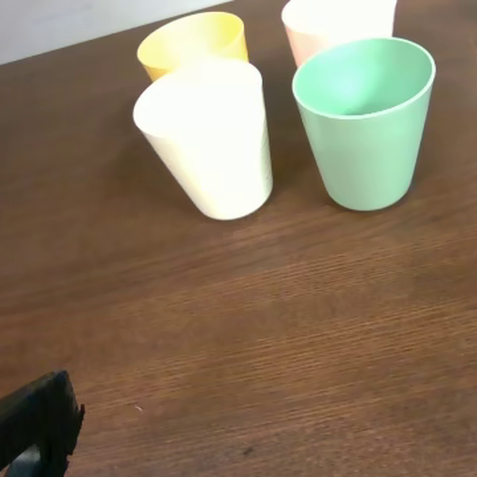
the white cup near [199, 111] depth along approach from the jaw tips ... 22 cm
the white cup near [199, 111] left-right relation to gripper ... left
the green cup near [361, 85] lateral displacement relative to the gripper ... 5 cm right
